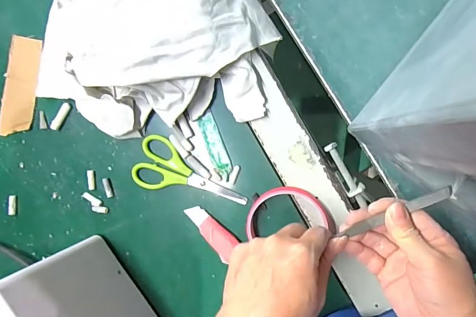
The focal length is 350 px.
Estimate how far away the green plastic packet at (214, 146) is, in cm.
38.8
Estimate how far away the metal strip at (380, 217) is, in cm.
28.7
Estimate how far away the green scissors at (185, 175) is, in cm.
39.1
